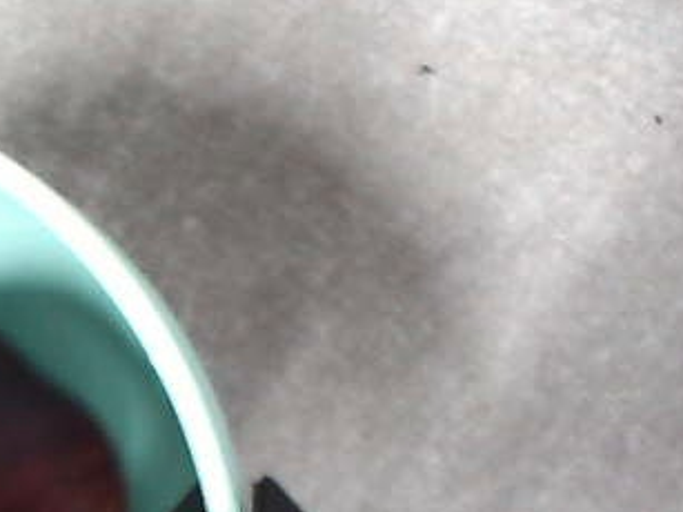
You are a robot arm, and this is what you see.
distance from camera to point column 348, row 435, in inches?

6

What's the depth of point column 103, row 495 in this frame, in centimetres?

13

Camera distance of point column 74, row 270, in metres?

0.13

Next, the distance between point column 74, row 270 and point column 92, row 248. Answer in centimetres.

3

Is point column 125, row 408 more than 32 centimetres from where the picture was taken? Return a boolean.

false

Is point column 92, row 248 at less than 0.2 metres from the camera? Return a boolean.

true

